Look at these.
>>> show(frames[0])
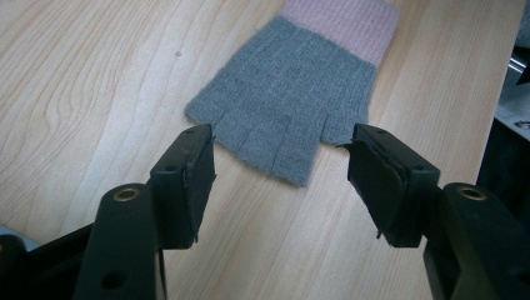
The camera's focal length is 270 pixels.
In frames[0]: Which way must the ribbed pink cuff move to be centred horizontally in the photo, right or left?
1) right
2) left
2
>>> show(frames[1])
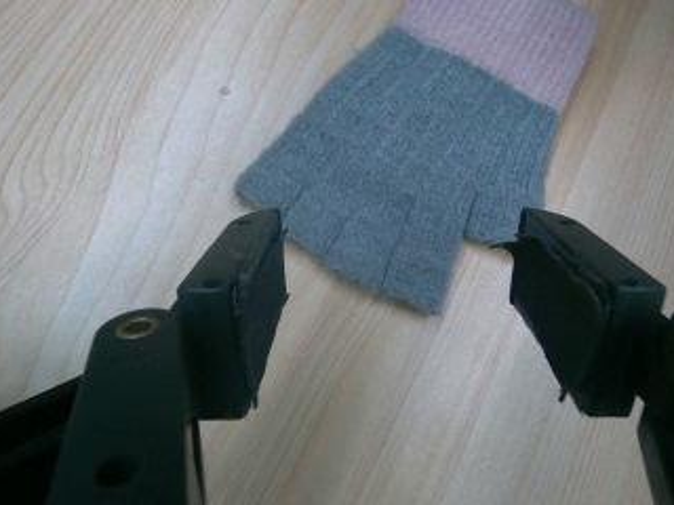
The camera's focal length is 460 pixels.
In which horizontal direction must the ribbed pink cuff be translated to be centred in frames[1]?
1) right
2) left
2
